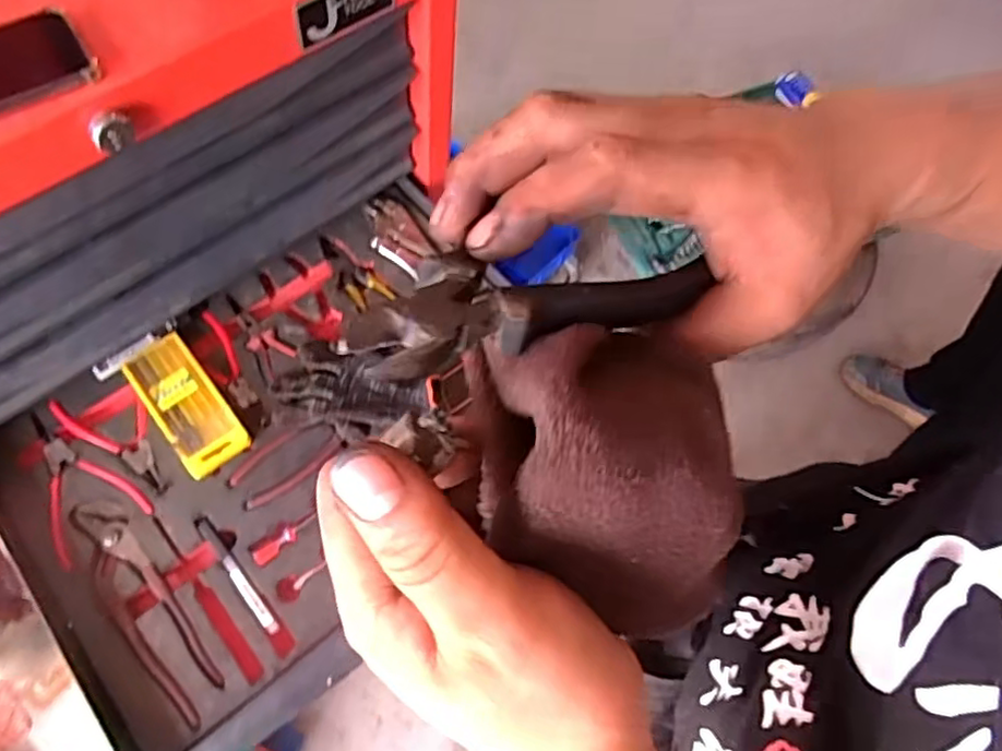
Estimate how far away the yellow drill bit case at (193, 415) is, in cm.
73.5
